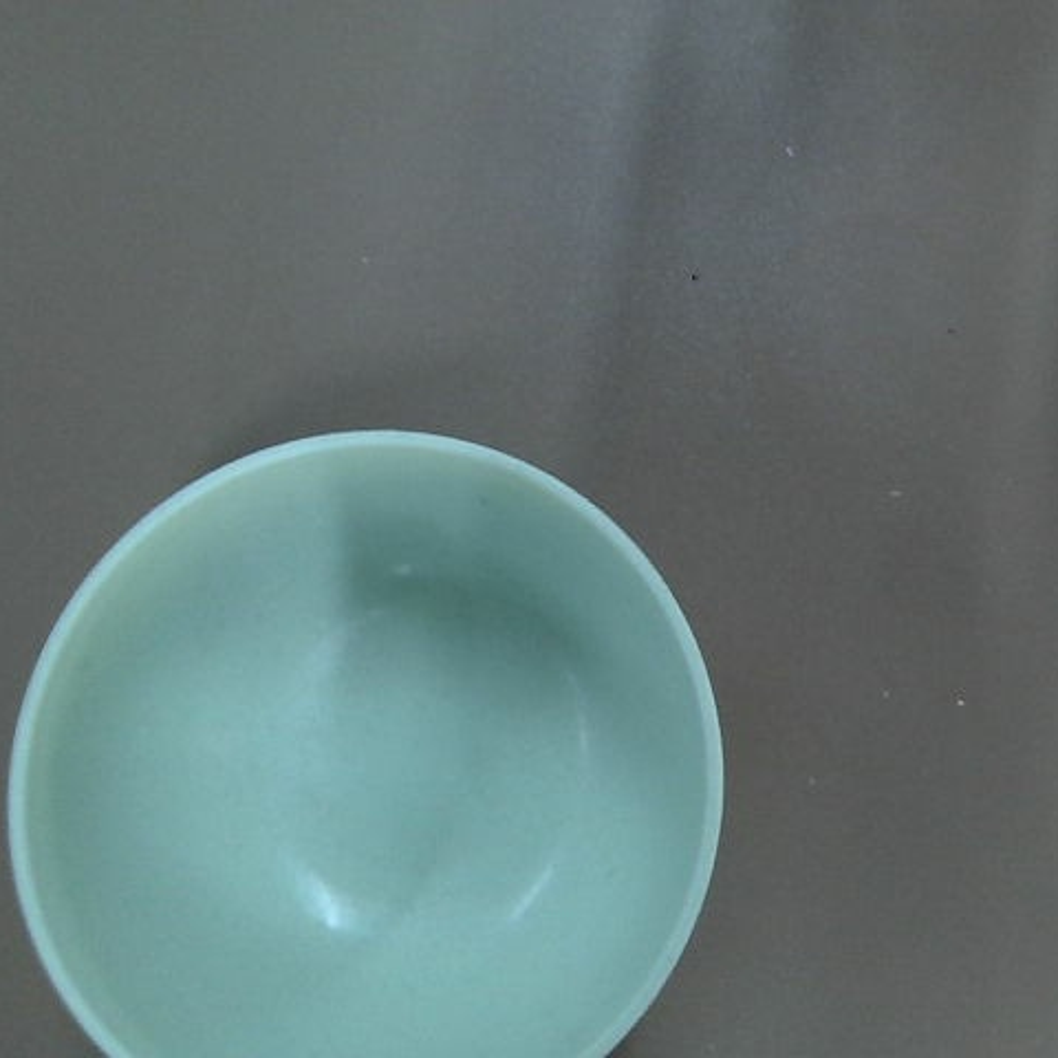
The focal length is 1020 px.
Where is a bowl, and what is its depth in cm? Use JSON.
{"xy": [366, 759], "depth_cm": 24.5}
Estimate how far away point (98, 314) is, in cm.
25.9
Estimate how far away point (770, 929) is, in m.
0.249
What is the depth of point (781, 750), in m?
0.254
